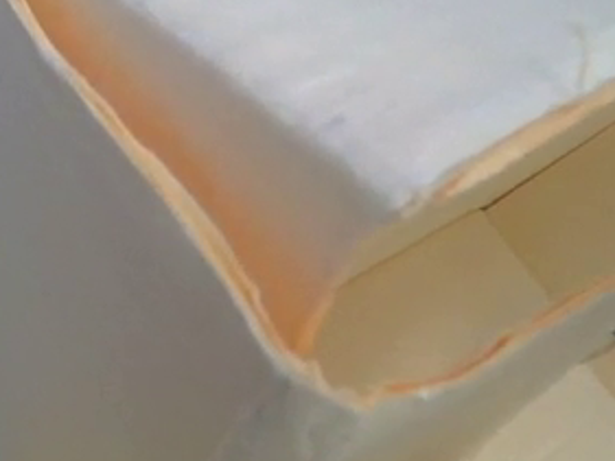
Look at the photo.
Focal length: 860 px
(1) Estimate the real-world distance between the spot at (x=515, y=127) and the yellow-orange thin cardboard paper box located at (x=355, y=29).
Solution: 1.2 centimetres.
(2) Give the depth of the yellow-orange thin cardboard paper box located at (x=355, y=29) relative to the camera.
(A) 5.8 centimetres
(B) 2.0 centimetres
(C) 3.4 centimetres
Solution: A
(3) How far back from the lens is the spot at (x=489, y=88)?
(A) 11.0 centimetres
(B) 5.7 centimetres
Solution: B
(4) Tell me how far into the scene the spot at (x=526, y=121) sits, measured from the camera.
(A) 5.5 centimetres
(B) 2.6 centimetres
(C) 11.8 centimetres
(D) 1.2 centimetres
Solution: A
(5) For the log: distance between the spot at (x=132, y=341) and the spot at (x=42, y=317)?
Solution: 1.3 centimetres.
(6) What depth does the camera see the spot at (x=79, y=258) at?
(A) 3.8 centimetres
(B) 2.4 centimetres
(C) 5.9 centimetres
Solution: C
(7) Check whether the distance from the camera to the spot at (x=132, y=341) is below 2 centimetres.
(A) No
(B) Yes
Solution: A
